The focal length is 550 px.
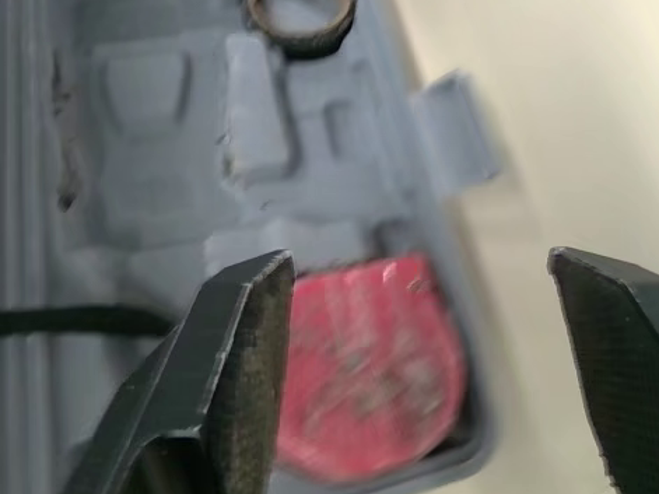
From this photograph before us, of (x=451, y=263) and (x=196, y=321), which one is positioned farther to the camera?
(x=451, y=263)

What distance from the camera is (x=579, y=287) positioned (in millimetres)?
86

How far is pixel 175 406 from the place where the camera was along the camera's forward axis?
61mm

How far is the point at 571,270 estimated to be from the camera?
0.090 metres

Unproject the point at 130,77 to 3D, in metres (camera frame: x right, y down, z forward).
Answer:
(-0.066, -0.056, 0.185)

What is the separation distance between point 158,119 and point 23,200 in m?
0.046

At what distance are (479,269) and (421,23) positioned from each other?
101mm

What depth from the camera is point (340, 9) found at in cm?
19.5

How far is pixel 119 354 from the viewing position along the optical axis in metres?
0.154

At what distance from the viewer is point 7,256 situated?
6.20 inches

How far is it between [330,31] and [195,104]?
5.3cm

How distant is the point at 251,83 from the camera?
0.184m

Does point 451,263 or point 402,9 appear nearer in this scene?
point 451,263

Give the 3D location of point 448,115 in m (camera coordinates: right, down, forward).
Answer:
(0.040, -0.044, 0.181)

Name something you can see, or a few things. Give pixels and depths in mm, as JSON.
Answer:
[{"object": "tape measure", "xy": [371, 368], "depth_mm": 153}]

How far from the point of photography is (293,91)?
0.611 ft

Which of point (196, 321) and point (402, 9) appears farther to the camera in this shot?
point (402, 9)

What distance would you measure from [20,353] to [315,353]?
0.251ft
